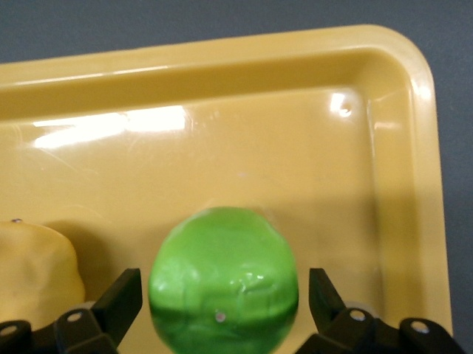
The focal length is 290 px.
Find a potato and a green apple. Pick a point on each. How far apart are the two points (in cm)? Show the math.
Potato: pixel (33, 273), depth: about 14.3 cm
Green apple: pixel (223, 276), depth: about 12.0 cm
Difference across the image: about 9.8 cm
Depth difference = 14.3 - 12.0 = 2.3 cm
Total distance = sqrt(difference across the image^2 + depth difference^2) = sqrt(9.8^2 + 2.3^2) = 10.1 cm
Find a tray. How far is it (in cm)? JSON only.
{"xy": [222, 70], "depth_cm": 15.2}
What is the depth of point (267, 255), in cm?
12.6
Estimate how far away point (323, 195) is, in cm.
18.3
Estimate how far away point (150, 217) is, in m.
0.19
